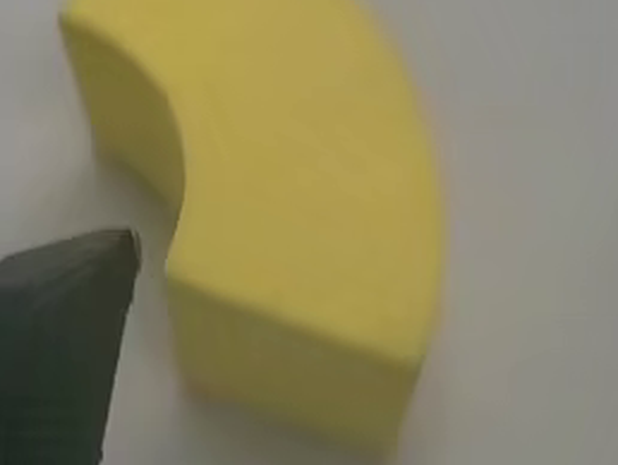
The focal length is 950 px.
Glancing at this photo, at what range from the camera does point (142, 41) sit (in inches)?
7.05

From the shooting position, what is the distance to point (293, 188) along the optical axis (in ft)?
0.540

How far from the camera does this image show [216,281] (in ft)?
0.508

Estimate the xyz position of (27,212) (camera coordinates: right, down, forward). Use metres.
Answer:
(-0.061, -0.005, 0.211)

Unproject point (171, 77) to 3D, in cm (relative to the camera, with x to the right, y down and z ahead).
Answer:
(-2.5, -2.8, 17.5)

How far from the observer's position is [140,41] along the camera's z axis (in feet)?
0.587

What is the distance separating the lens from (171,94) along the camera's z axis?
0.173 metres

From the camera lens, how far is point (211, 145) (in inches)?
6.61

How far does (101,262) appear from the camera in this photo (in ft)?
0.306

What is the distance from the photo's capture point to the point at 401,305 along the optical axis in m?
0.155

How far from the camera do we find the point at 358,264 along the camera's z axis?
0.158m
